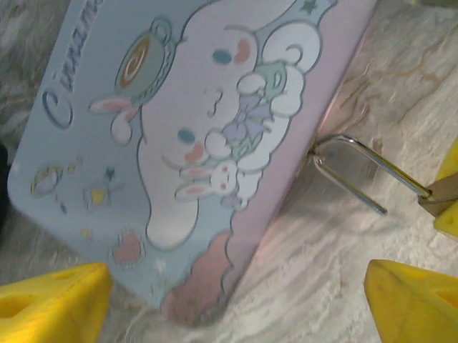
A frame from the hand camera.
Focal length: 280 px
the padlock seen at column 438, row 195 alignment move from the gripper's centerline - Right: 9 cm, up: 1 cm.
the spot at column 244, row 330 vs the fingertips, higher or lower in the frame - Lower.
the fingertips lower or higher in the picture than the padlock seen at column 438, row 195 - Lower.
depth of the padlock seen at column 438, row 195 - 12 cm.
